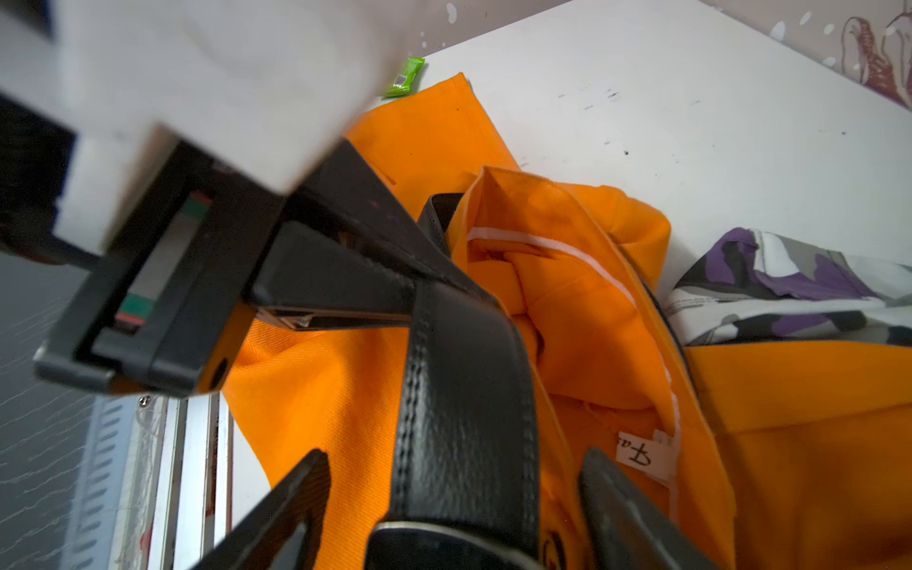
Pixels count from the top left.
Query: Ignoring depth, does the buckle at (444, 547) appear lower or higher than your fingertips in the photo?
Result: In the photo, the buckle at (444, 547) appears lower than the fingertips.
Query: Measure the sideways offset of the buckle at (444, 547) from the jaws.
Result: To be in line with the buckle at (444, 547), the fingertips should slide 0.2 centimetres left.
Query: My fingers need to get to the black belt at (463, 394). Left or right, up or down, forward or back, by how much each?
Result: The hand-frame displacement from the fingertips to the black belt at (463, 394) is 0.2 centimetres right, 3.0 centimetres up and 0.4 centimetres back.
